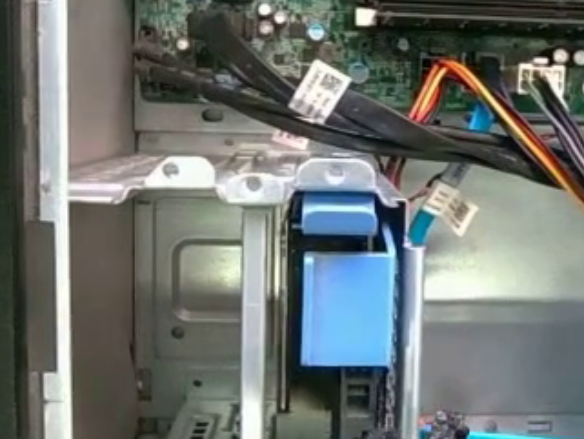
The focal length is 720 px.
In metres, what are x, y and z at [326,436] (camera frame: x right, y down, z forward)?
(0.009, 0.052, 0.175)

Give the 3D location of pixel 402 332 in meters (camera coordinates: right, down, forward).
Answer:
(0.027, 0.027, 0.176)

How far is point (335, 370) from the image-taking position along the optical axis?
172mm

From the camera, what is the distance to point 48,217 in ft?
0.500

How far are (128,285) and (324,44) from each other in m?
0.128

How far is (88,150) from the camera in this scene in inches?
9.29

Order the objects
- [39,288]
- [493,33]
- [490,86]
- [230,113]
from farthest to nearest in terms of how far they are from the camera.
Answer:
1. [230,113]
2. [493,33]
3. [490,86]
4. [39,288]

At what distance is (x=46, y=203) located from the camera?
152 millimetres

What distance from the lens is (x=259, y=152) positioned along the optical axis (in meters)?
0.301

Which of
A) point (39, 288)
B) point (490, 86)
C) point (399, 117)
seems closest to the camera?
point (39, 288)

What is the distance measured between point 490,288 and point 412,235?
0.261ft

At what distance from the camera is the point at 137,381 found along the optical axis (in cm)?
32.4

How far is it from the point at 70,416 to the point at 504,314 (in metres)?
0.219

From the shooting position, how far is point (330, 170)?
0.160 meters

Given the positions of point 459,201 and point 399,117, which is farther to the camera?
point 459,201

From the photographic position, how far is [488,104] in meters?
0.251

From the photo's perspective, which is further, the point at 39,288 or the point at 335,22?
the point at 335,22

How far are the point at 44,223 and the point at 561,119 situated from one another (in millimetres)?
180

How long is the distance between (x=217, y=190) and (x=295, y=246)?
0.072ft

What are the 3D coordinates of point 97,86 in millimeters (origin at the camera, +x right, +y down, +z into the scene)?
(-65, -45, 246)

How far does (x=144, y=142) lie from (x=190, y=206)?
0.108ft

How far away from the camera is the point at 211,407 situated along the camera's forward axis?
0.322 meters

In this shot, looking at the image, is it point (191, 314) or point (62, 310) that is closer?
point (62, 310)
